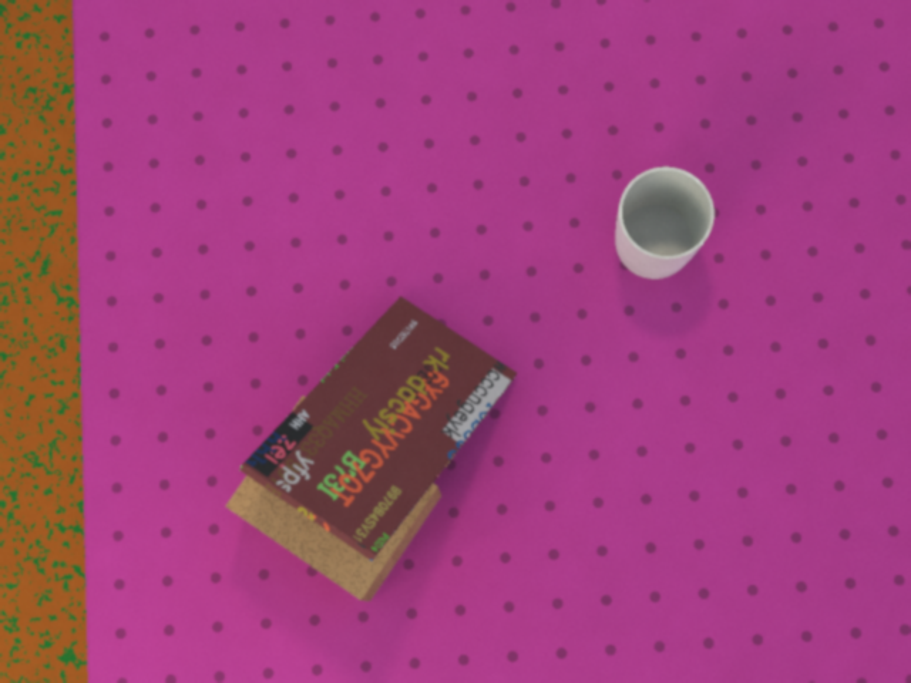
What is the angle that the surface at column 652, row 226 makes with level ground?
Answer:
approx. 0°
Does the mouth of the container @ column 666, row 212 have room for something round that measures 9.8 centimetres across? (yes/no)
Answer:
no
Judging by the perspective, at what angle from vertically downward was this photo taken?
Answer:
approx. 10°
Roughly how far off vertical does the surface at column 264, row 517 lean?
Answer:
approx. 90°
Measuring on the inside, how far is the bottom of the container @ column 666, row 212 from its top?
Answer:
approx. 6.9 centimetres
